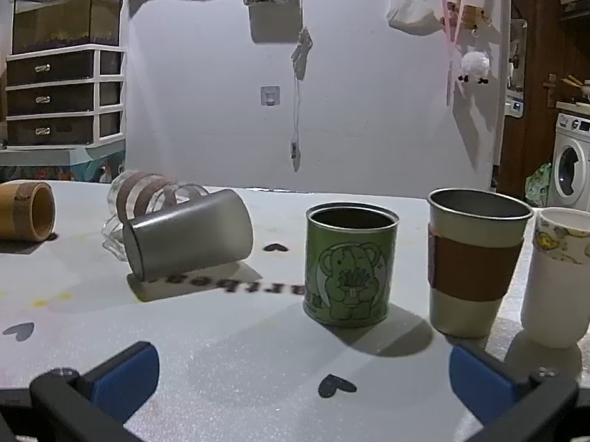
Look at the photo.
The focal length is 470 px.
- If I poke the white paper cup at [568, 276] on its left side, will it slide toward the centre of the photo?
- no
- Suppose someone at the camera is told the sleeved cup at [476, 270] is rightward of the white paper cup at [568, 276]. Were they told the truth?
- no
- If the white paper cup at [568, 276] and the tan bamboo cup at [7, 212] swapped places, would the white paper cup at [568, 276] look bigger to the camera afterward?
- no
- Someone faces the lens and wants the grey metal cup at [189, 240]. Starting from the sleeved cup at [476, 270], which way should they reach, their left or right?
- right
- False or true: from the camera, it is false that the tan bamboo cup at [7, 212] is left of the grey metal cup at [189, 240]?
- false
